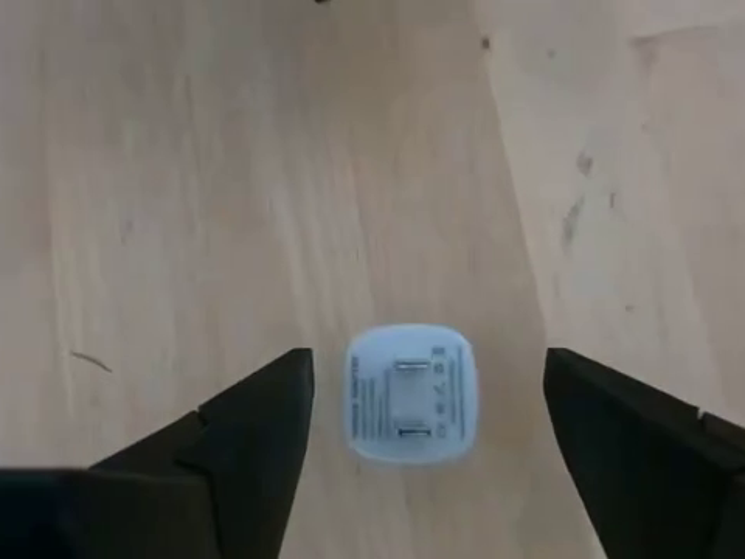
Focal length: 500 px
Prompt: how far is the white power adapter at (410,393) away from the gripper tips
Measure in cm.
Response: 0.7 centimetres

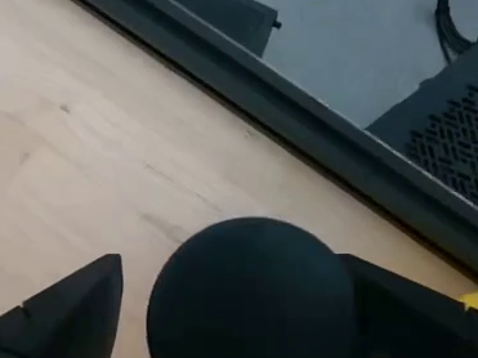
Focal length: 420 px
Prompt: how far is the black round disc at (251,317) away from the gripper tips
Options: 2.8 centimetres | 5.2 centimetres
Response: 2.8 centimetres

